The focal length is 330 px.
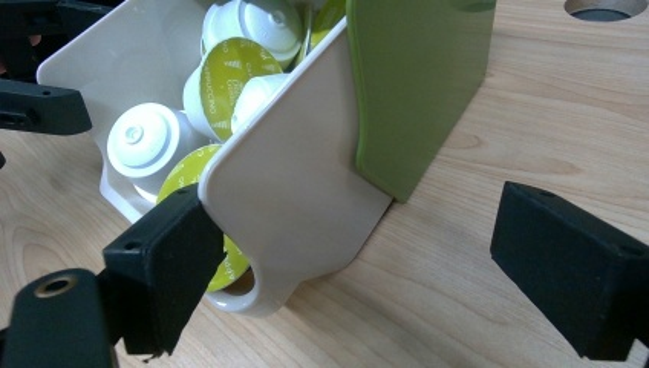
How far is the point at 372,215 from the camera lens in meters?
0.173

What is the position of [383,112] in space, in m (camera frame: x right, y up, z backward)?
(0.023, 0.027, -0.129)

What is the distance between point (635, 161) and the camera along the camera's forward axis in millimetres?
169

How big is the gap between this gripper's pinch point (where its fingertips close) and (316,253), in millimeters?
38

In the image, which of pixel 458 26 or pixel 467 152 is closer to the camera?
pixel 458 26

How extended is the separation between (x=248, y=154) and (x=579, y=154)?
18.6 cm

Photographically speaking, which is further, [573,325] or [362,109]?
[362,109]

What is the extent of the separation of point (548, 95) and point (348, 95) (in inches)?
6.67

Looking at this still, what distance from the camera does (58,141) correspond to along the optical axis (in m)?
0.333

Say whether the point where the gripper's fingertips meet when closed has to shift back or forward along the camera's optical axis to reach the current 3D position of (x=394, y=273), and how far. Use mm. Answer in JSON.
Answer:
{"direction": "forward", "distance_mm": 54}

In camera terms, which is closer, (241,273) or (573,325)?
(573,325)

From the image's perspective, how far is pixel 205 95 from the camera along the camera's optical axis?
5.74 inches

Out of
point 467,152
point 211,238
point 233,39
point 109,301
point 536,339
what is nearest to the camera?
point 109,301

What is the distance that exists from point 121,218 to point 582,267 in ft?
0.869

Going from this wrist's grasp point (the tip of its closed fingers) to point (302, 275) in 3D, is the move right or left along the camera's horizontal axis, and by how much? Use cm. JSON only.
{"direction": "left", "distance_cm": 1.8}

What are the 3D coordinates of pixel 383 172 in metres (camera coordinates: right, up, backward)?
(0.026, 0.005, -0.147)

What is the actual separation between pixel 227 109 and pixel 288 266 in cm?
7.4

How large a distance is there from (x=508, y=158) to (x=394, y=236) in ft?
0.267

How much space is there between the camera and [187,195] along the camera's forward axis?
7.9cm

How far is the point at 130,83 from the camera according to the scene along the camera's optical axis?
177 millimetres

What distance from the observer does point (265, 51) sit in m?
0.163

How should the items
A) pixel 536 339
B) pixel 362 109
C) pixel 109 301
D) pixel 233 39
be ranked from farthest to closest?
pixel 233 39 → pixel 536 339 → pixel 362 109 → pixel 109 301

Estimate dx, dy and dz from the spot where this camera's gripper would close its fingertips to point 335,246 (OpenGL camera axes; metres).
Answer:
(-0.003, -0.023, -0.043)

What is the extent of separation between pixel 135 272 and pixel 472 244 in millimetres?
152

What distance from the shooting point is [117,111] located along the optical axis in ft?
0.577

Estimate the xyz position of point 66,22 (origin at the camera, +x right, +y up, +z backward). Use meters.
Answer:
(-0.158, 0.099, -0.203)

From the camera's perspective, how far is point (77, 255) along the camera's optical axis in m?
0.231
